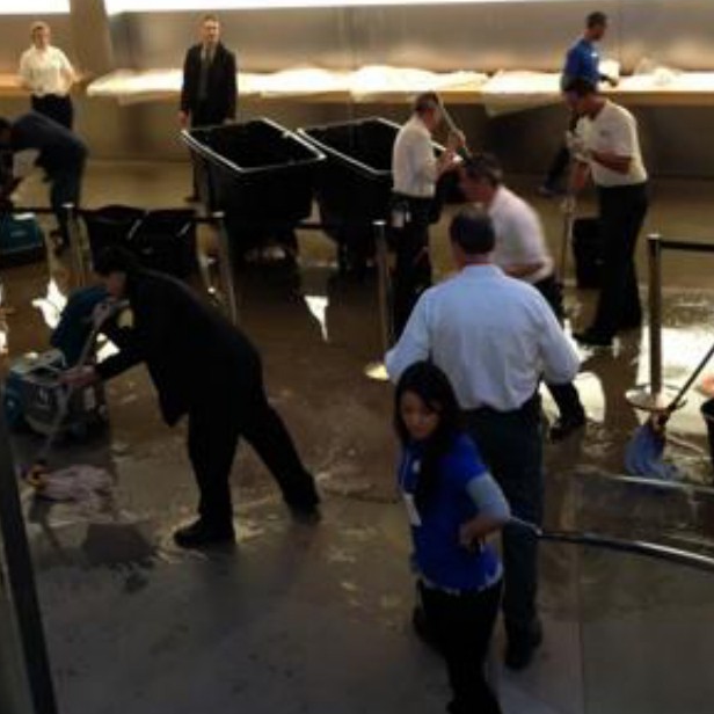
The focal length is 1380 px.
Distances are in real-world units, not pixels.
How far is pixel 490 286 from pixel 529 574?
1.12 m

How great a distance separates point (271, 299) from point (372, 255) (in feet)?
2.85

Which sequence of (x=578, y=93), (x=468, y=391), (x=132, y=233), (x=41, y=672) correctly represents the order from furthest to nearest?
(x=132, y=233) → (x=578, y=93) → (x=468, y=391) → (x=41, y=672)

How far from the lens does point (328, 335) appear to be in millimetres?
9017

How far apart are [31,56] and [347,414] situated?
6.83 meters

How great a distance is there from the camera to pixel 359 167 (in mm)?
9644

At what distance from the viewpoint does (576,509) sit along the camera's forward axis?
19.5 feet

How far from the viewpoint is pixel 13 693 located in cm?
230

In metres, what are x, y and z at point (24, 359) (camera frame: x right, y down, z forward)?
(-1.84, 0.02, 7.66)

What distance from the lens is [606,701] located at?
16.1 ft

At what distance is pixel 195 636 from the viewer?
5597 millimetres

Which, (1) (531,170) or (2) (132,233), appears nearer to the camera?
(2) (132,233)

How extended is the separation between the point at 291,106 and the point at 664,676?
9.80 m

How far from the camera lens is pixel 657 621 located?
199 inches

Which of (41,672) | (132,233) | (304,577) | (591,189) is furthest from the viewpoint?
(591,189)

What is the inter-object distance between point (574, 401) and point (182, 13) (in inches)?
327

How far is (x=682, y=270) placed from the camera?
381 inches

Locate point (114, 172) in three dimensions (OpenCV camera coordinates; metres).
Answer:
(-2.47, -1.88, 14.07)

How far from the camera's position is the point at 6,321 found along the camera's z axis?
9579 mm

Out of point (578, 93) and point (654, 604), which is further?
point (578, 93)

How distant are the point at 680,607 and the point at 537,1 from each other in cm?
861

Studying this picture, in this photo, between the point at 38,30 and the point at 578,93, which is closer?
the point at 578,93

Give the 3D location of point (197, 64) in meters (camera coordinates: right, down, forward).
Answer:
(-1.38, -2.54, 12.00)
